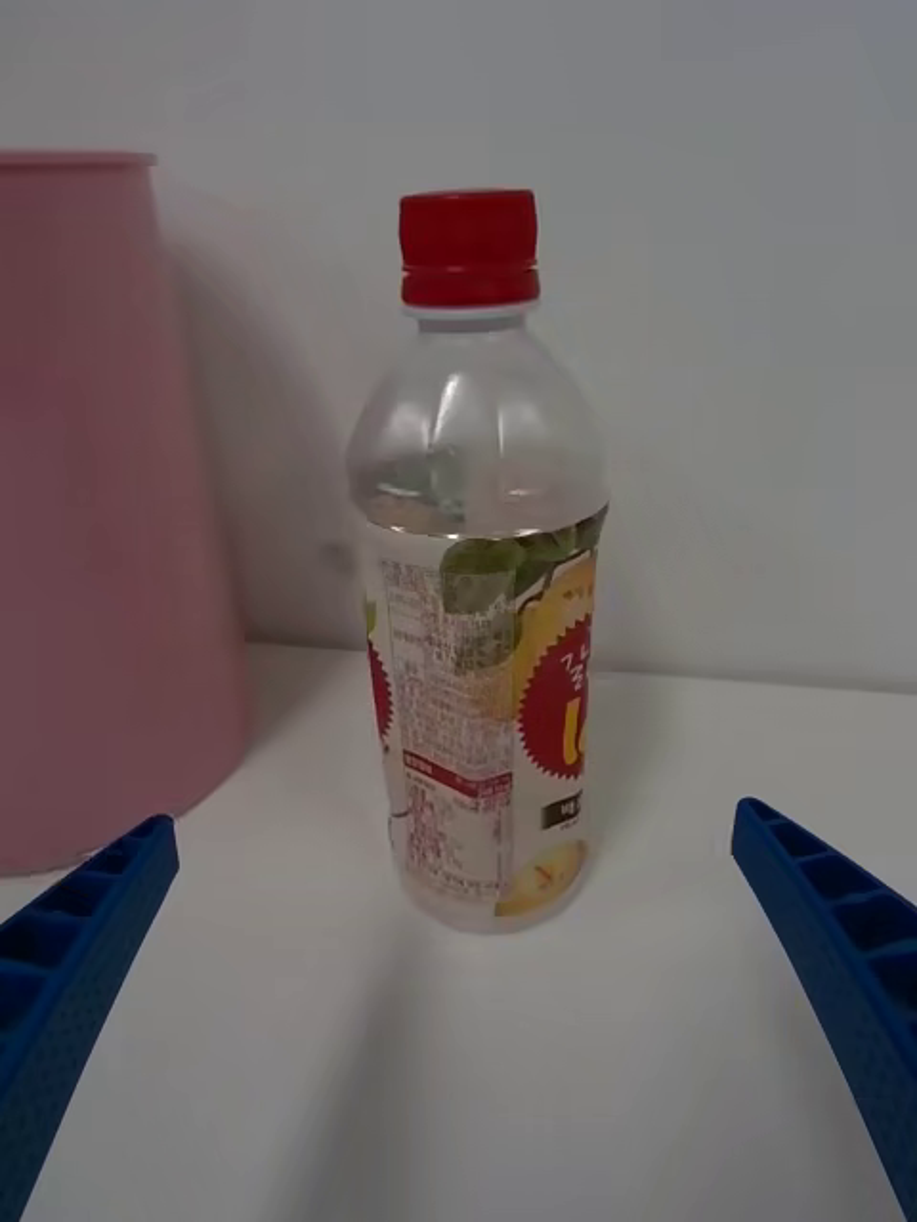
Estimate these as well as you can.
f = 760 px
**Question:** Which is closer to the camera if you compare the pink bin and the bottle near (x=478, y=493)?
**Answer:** The bottle

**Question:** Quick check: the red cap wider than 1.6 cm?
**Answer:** Yes

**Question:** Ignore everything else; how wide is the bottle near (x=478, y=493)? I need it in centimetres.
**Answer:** 5.9 cm

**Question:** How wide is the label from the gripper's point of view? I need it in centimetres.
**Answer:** 6.0 cm

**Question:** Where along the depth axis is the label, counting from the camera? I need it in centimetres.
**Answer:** 18.8 cm

